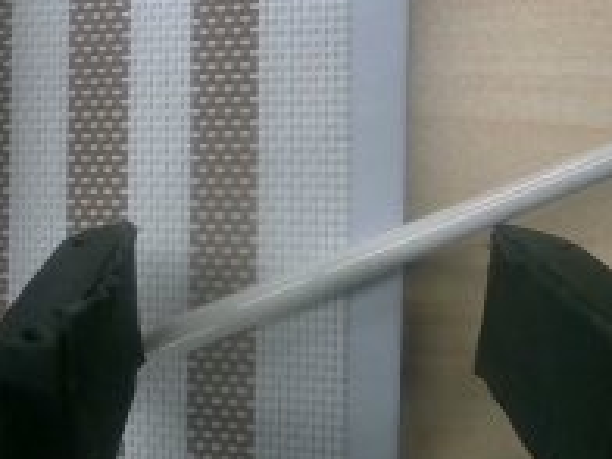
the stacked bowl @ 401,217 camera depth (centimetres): not in the image
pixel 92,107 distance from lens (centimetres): 11.6
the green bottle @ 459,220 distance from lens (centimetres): not in the image
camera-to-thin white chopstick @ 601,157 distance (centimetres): 11.8
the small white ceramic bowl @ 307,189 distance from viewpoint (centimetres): not found
